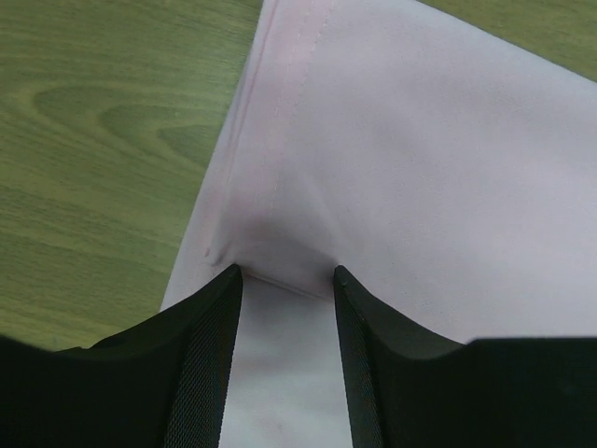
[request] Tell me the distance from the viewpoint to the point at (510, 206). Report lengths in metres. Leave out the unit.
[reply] 0.143
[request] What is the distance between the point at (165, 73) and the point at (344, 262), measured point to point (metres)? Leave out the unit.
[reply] 0.101
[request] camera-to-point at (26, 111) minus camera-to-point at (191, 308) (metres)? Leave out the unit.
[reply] 0.043
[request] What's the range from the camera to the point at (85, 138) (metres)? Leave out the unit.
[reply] 0.143
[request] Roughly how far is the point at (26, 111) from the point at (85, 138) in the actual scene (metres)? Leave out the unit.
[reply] 0.024
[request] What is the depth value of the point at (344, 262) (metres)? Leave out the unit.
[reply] 0.151
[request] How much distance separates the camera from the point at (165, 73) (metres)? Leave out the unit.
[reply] 0.135
